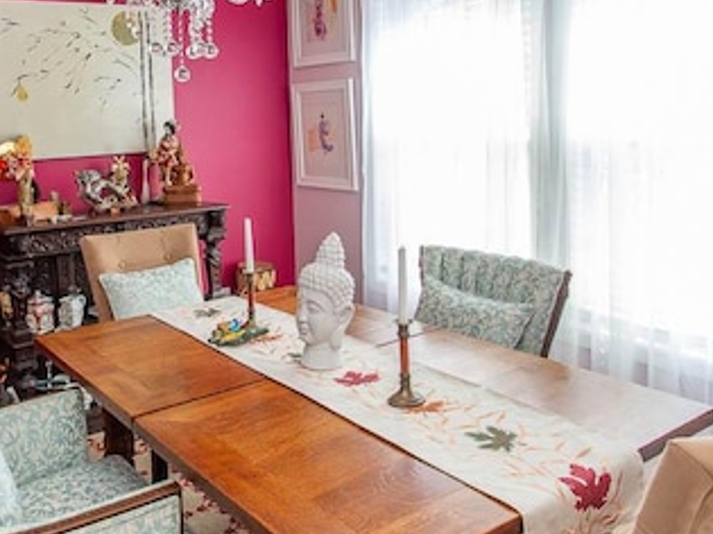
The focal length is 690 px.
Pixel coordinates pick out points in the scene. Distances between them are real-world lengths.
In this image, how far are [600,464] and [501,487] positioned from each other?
0.72 ft

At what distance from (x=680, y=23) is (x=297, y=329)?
1.68 meters

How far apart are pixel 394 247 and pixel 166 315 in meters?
1.53

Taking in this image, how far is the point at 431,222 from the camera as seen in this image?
3481 millimetres

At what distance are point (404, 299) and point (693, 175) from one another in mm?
1381

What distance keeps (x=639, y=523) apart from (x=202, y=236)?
2.69 m

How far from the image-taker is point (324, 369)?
1939 mm

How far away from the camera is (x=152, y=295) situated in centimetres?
260

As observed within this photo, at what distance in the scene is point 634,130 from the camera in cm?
271

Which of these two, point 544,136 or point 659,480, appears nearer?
point 659,480

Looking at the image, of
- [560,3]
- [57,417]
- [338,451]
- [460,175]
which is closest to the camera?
[338,451]

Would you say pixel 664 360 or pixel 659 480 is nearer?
pixel 659 480

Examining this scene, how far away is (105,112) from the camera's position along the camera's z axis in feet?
11.1

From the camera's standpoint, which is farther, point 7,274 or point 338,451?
point 7,274

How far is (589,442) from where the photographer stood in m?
1.60

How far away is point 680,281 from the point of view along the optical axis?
2.71 metres

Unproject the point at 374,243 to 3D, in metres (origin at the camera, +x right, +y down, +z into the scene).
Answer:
(0.07, -0.14, 3.83)

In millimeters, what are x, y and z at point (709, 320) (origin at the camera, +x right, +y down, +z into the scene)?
(1146, 155, 2666)

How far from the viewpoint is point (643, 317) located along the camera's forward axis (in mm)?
2825

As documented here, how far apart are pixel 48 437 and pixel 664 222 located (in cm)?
219

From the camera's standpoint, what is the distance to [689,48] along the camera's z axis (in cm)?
254

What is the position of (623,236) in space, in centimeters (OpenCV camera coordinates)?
(95, -13, 281)

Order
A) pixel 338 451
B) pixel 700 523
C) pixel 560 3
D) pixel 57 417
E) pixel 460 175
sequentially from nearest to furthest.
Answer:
pixel 700 523 → pixel 338 451 → pixel 57 417 → pixel 560 3 → pixel 460 175
